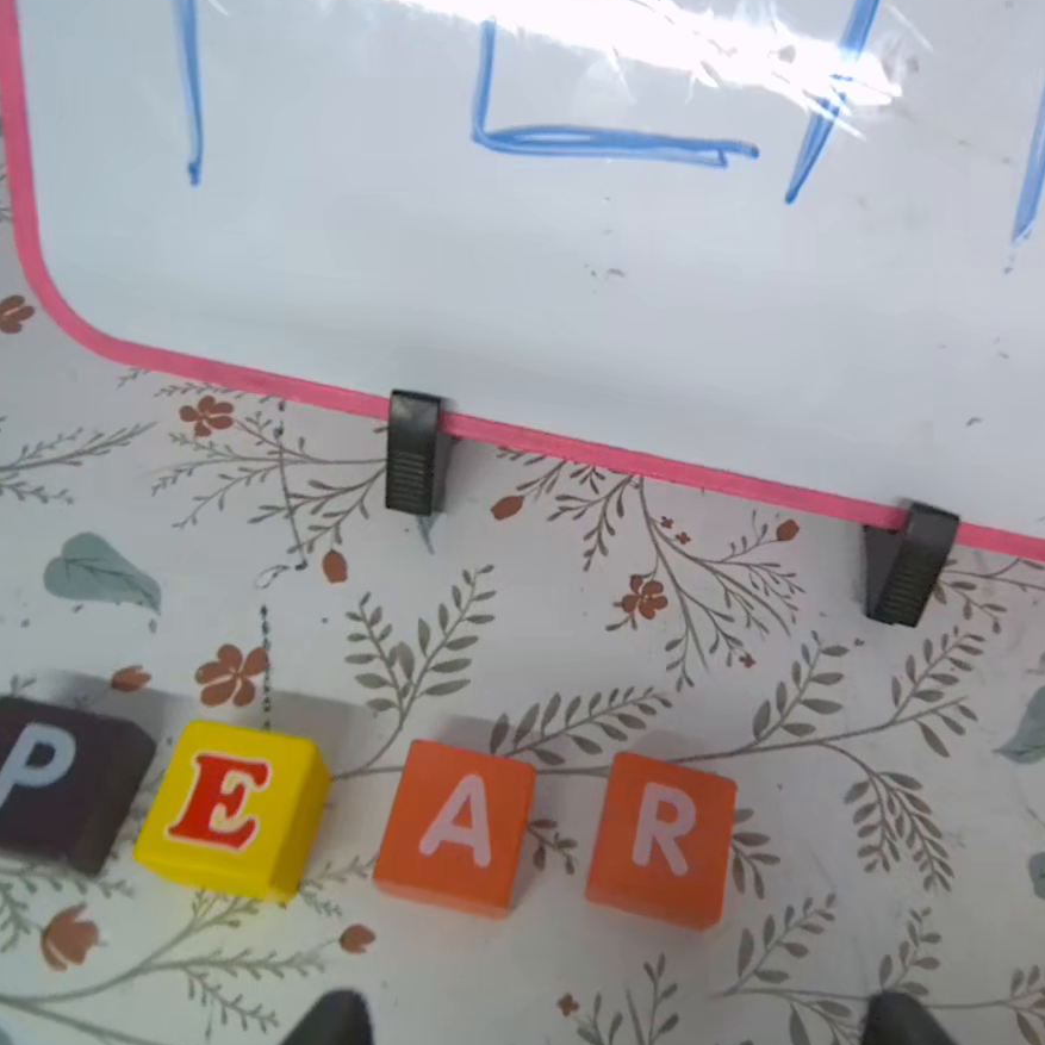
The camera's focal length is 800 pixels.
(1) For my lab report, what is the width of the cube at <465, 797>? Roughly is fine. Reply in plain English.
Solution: The real-world width of the cube at <465, 797> is close to 3 centimetres.
